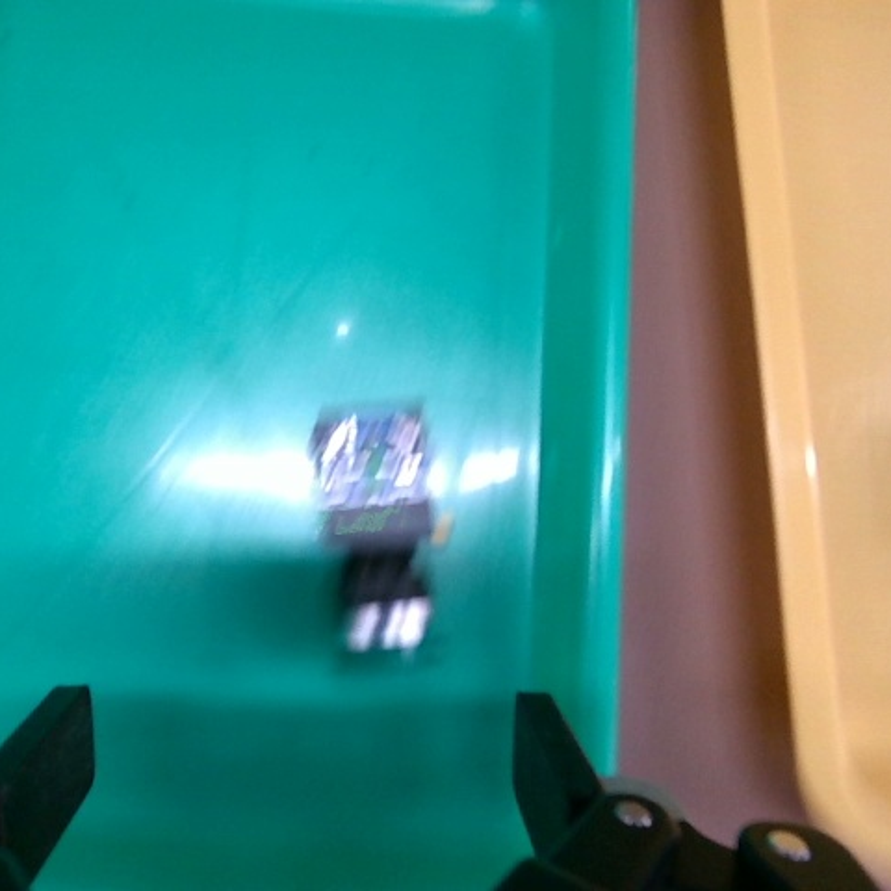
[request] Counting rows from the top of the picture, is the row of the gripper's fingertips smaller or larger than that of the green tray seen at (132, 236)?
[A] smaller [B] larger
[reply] B
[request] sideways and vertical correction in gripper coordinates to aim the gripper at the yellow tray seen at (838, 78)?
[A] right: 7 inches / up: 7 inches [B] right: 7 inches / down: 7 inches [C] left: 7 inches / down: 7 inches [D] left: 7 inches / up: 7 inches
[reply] A
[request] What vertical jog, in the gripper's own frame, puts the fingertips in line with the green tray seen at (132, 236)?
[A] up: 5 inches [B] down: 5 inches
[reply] A
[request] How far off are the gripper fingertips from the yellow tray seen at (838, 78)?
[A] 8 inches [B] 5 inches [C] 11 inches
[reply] C
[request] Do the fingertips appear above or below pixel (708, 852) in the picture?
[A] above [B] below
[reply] A
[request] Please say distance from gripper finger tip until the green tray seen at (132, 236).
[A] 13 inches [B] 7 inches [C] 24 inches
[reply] B
